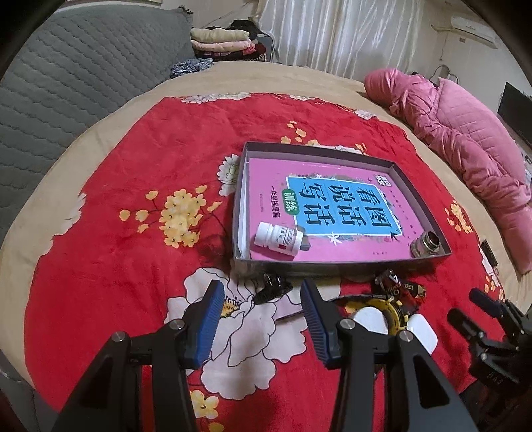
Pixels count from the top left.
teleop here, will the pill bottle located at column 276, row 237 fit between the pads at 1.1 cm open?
No
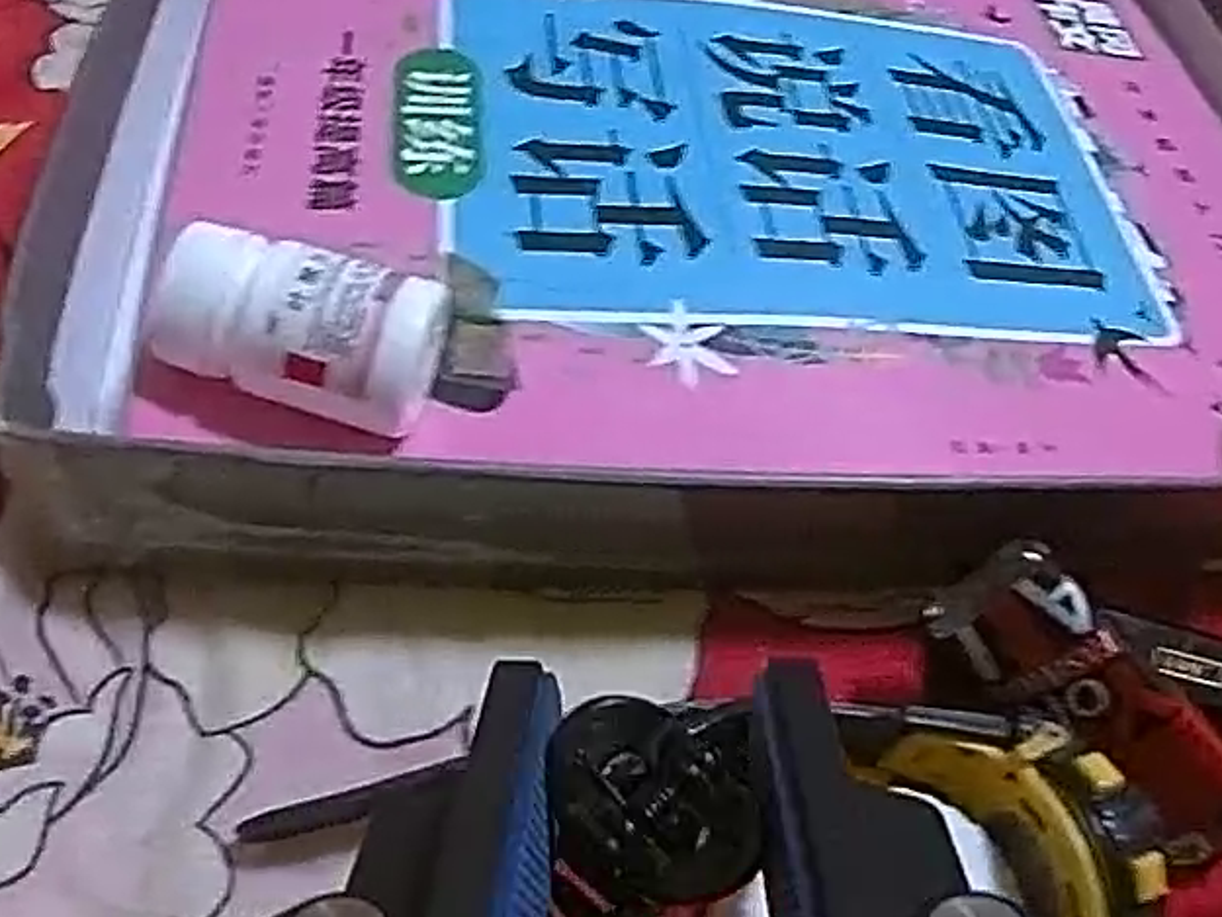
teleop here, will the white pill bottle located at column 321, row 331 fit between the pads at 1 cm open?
No
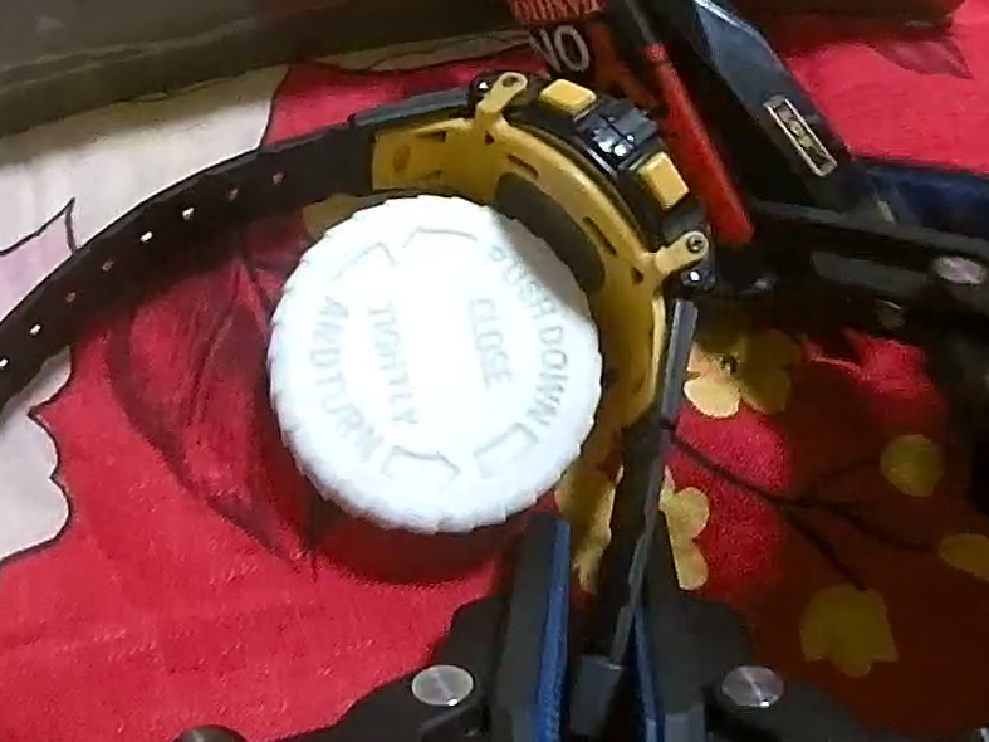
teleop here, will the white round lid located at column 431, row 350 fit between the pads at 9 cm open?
Yes
